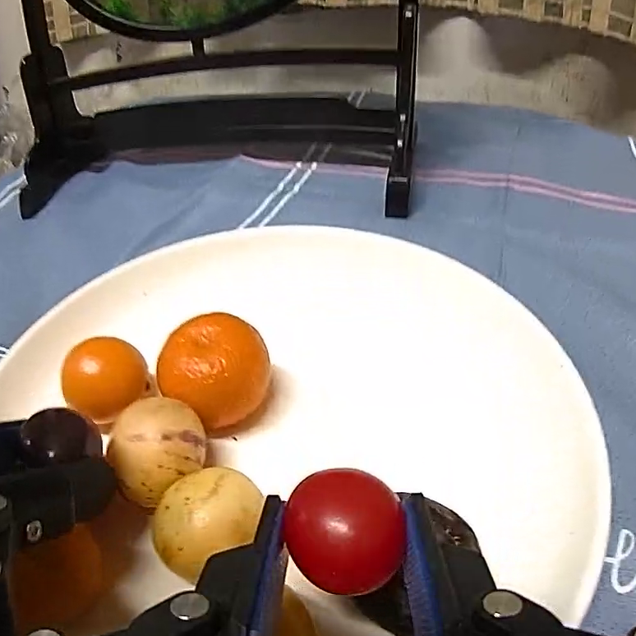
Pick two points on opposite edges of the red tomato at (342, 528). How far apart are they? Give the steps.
Physical span ≈ 2.8 cm
Edge pixels: (339, 468), (347, 595)
Apparent span = sqrt((347 - 339)^2 + (595 - 468)^2) = 127 px
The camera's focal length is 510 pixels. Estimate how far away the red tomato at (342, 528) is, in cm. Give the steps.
Distance = focal length * physical span / apparent span = 510 * 2.8 / 127 = 11.2 cm
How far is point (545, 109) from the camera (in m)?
0.843
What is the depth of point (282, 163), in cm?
40.1
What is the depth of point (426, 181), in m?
0.361
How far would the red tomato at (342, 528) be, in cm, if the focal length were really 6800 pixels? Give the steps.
Distance = focal length * physical span / apparent span = 6800 * 2.8 / 127 = 149.9 cm
